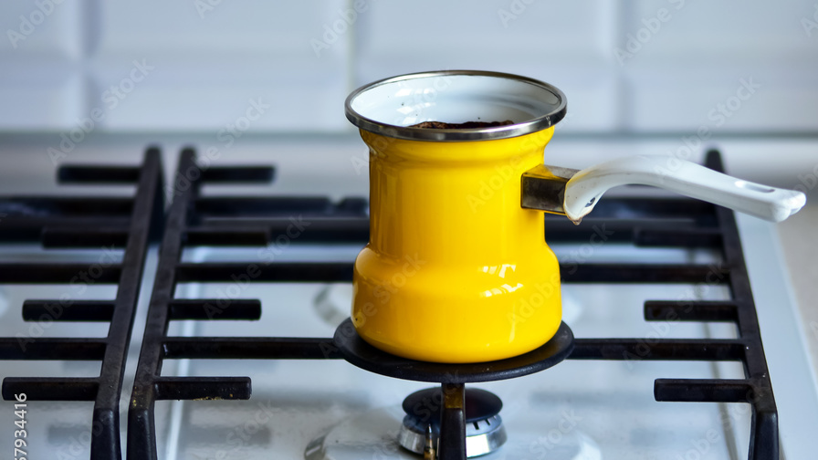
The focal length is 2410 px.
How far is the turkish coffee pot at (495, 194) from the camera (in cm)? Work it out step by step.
Edge pixels: (370, 214), (804, 203)
Physical span ≈ 19.2 cm
Span in pixels = sqrt((804 - 370)^2 + (214 - 203)^2) = 434 px
Distance from the camera = focal length * physical span / span in pixels = 2410 * 19.2 / 434 = 106.6 cm
